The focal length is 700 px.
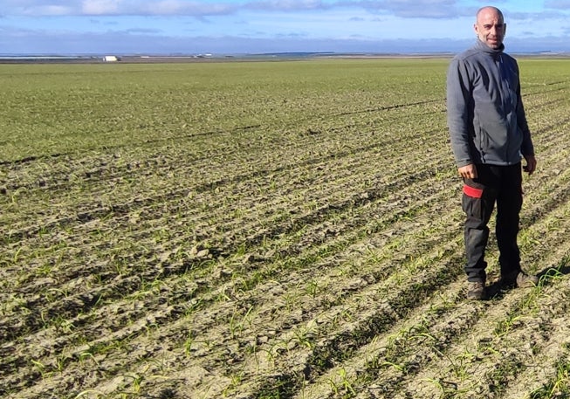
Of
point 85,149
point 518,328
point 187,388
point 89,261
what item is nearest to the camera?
point 187,388

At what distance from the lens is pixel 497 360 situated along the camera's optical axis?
423 centimetres

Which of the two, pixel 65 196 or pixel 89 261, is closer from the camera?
pixel 89 261

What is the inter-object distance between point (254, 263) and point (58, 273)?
5.45 feet

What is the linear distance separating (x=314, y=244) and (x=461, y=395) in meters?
3.20

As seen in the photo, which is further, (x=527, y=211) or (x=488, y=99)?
(x=527, y=211)

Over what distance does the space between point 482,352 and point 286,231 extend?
3252mm

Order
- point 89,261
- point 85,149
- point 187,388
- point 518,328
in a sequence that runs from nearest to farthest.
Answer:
point 187,388
point 518,328
point 89,261
point 85,149

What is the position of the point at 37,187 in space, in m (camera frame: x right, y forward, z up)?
(-3.40, 9.81, 0.16)

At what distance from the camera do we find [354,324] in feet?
15.8

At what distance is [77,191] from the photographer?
9.50 meters

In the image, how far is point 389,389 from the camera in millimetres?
3864

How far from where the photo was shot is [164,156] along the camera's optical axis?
12573 mm

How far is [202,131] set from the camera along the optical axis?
16.7m

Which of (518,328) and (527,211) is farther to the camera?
(527,211)

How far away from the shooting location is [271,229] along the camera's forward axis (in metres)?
7.39

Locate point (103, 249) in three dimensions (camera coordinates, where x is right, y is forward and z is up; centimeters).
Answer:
(-172, 670, -47)

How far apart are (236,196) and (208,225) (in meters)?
1.55

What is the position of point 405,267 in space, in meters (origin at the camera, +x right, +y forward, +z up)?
(1.05, 6.07, -0.59)

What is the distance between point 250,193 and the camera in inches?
365

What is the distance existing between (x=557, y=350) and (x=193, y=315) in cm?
247

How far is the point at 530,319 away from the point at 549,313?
0.21 meters

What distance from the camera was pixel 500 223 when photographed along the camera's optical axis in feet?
17.7
